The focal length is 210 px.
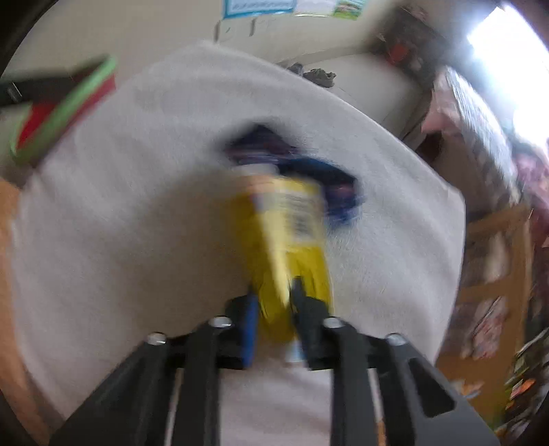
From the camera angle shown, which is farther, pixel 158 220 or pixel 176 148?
pixel 176 148

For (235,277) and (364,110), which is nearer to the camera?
(235,277)

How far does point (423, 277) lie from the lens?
17.8 centimetres

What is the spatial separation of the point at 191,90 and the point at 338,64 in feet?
4.744

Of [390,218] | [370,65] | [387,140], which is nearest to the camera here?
[390,218]

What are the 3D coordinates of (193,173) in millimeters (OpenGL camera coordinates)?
(-69, 49, -164)

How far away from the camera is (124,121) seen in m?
0.168

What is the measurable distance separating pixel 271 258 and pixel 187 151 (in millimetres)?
132

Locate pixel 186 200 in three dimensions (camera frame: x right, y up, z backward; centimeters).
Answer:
(-7.0, 2.5, -15.6)

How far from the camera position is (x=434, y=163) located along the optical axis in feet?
1.320

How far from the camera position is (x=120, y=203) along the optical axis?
0.144m

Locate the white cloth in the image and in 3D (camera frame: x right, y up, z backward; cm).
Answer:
(137, 206), at (-11.3, 2.1, -14.7)

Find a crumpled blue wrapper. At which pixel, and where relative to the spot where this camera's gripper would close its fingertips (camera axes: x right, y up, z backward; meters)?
[329, 192], offset (0.039, 0.065, -0.020)

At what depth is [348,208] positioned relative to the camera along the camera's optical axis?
15.5 centimetres

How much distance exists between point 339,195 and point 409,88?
2.013 m

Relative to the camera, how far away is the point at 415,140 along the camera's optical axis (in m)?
0.460

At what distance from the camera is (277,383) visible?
128 millimetres

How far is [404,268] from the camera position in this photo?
0.577 ft

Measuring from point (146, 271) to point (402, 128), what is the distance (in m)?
1.344

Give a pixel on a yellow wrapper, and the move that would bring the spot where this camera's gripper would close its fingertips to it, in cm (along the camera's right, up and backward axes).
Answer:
[292,240], offset (0.8, 3.2, 1.5)
